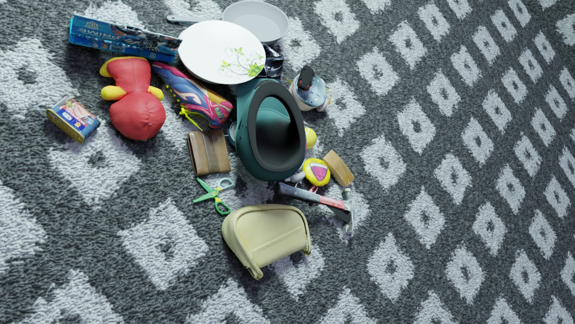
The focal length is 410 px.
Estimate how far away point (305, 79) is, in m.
1.23
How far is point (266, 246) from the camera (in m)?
1.04
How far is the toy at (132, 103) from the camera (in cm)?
99.9
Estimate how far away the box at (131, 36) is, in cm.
100.3
